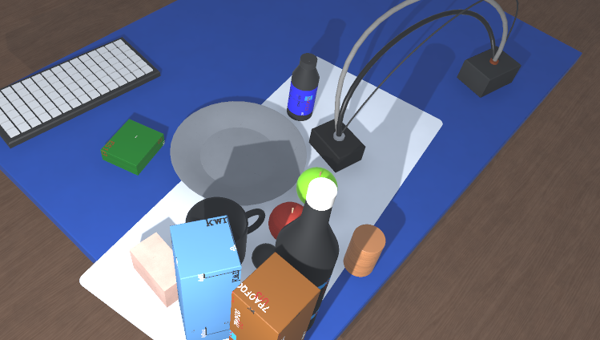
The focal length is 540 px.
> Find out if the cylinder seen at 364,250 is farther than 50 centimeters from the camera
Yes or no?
yes
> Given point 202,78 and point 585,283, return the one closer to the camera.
point 202,78
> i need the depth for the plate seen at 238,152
95 centimeters
